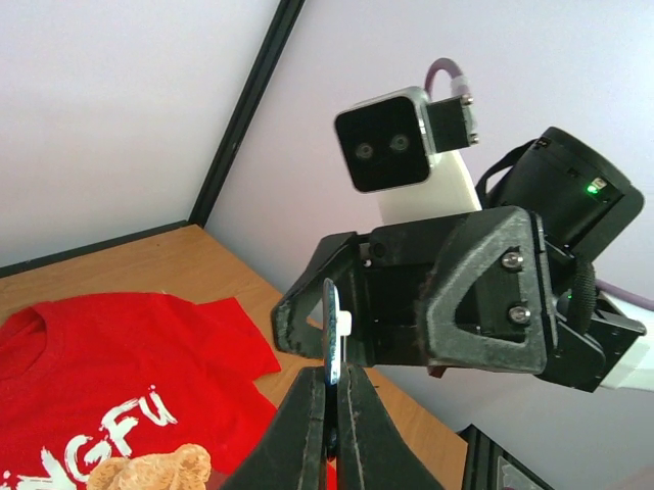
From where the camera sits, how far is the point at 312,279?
0.507ft

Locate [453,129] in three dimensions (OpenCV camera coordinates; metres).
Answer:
(0.058, -0.053, 0.179)

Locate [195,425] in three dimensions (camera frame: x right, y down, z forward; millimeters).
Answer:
(-163, 228, 505)

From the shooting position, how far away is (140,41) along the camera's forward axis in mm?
535

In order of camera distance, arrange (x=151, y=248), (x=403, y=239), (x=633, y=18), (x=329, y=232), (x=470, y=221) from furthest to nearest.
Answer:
(x=329, y=232) → (x=151, y=248) → (x=633, y=18) → (x=403, y=239) → (x=470, y=221)

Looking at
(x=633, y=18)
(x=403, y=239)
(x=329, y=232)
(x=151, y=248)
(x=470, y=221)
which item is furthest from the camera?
(x=329, y=232)

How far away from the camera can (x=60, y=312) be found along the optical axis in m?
0.525

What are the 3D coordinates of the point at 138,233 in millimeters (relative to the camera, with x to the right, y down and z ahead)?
(-358, -25, 769)

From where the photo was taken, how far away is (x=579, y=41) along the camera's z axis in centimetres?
57.3

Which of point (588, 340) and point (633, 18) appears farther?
point (633, 18)

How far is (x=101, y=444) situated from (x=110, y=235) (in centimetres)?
40.1

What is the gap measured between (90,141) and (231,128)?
11.86 inches

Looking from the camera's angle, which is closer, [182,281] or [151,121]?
[151,121]

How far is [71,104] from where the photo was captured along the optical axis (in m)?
0.508

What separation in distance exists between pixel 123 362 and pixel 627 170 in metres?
0.768

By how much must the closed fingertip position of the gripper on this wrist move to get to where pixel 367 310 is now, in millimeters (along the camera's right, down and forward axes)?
(20, -3, 104)

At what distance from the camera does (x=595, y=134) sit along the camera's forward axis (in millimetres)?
593

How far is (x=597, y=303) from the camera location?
26.7 centimetres

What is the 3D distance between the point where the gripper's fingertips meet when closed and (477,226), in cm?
9.1

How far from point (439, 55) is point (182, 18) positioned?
40.3cm

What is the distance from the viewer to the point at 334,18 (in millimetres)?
704

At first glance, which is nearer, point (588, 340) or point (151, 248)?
point (588, 340)

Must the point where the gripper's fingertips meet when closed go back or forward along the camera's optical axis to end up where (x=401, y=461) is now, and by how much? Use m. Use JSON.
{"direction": "back", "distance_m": 0.039}

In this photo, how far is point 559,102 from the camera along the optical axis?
602 mm

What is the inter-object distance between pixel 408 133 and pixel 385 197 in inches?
1.36

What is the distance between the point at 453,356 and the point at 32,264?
672 millimetres

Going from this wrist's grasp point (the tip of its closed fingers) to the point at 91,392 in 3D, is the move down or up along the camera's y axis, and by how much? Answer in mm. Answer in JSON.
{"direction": "down", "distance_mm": 140}
